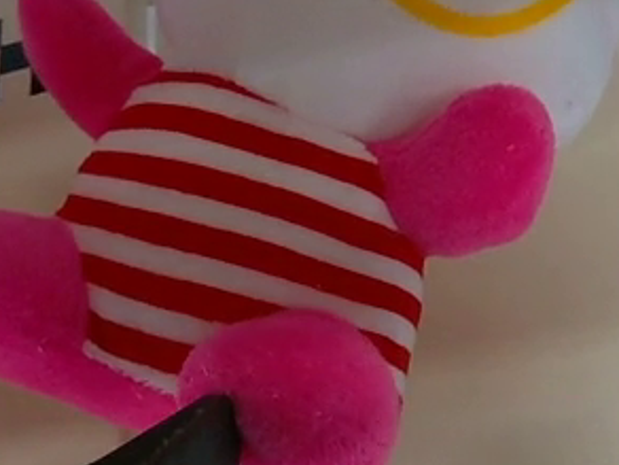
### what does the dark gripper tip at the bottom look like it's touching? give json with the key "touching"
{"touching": "pink limb of a plush toy"}

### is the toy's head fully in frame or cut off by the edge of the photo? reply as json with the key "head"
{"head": "cut off"}

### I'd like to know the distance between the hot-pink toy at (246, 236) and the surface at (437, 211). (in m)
0.039 metres.

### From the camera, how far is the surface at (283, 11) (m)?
0.178 metres.

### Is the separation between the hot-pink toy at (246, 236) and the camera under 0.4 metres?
Yes.

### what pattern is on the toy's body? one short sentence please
it has red and white stripes.

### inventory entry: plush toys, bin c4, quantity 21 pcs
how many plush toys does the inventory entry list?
21 pcs

